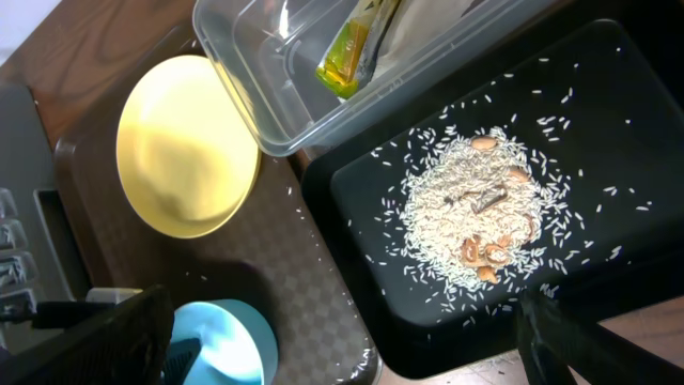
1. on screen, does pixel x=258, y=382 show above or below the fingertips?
In the image, pixel x=258, y=382 is below the fingertips.
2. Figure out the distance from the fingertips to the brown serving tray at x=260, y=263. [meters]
roughly 0.264 m
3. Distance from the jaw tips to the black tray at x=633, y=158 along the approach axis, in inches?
Approximately 6.0 in.
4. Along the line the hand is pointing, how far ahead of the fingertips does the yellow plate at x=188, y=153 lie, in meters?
Close to 0.281 m.
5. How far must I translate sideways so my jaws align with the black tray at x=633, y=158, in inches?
Just about 7.9 in to the right.
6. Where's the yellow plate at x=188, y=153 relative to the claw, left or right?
Left, that's it.
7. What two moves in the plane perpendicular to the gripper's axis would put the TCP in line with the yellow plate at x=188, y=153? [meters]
The in-plane displacement from the gripper axis to the yellow plate at x=188, y=153 amounts to 0.163 m to the left and 0.046 m down.
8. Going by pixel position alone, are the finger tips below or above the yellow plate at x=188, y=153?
In the picture, the finger tips are below the yellow plate at x=188, y=153.
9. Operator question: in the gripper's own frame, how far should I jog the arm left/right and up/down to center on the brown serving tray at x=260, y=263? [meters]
Go 0.080 m to the left and 0.138 m down.
